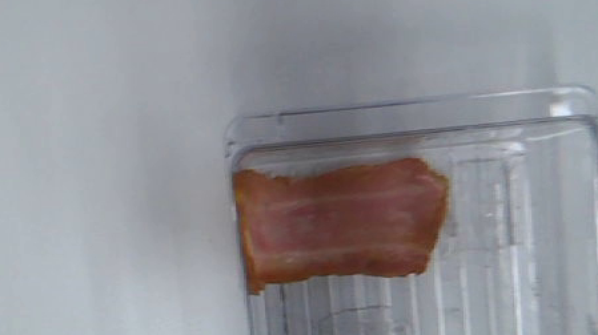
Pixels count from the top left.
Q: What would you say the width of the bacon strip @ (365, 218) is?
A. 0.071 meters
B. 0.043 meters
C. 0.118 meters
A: B
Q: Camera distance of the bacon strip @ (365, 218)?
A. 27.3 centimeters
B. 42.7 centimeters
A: A
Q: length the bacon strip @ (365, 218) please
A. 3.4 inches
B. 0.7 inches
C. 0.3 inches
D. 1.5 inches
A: A
